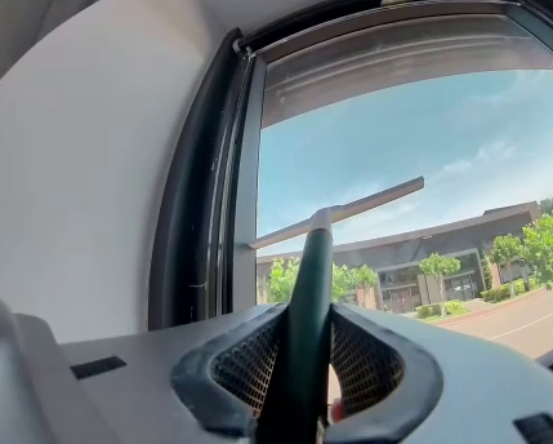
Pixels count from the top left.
estimated depth of the spot at (407, 72): 28.6 cm.
relative depth the spot at (340, 87) wrt the spot at (218, 173): 8.8 cm.
estimated depth of the spot at (218, 36): 41.9 cm.
depth at the spot at (397, 102): 28.3 cm.
the spot at (290, 182) range from camera: 34.8 cm.
depth reading for the spot at (218, 76): 35.8 cm.
